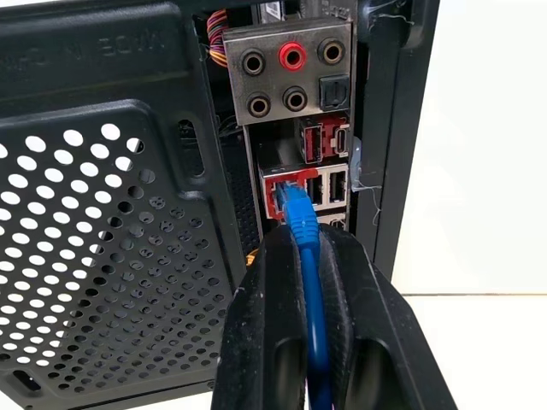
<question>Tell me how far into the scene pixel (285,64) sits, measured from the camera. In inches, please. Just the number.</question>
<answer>4.4</answer>
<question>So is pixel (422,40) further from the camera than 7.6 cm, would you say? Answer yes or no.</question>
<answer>Yes</answer>
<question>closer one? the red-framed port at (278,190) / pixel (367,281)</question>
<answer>pixel (367,281)</answer>
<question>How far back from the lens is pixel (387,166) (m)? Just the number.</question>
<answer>0.132</answer>
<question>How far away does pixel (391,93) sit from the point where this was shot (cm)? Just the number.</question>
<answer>11.8</answer>
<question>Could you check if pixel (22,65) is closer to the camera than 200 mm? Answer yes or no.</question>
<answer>Yes</answer>
